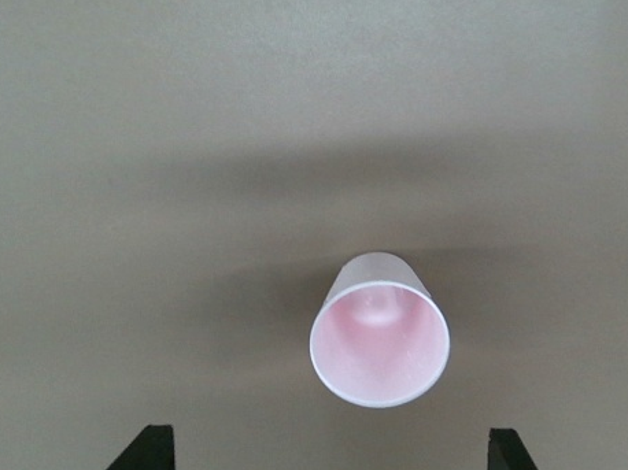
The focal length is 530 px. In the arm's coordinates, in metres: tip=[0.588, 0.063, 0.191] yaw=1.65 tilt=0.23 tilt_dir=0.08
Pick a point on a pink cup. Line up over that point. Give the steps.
Pink cup: at (380, 329)
Where the gripper would land: (348, 281)
Error right in the image ≈ 0.018 m
Error up in the image ≈ -0.060 m
Image right, in the arm's axes = (cos(yaw), sin(yaw)) = (cos(1.65), sin(1.65)) = (-0.079, 0.997)
Image up, in the arm's axes = (-sin(yaw), cos(yaw)) = (-0.997, -0.079)
Move = error right × image right + error up × image up = 0.018 × (-0.079, 0.997) + (-0.060) × (-0.997, -0.079) = (0.058, 0.023) m
Target = tip + move = (0.588, 0.063) + (0.058, 0.023) = (0.646, 0.086) m
Length of the move = √(0.058² + 0.023²) = 0.062 m
Lined up already (within 0.02 m)? 0.062 ≥ 0.02, so no
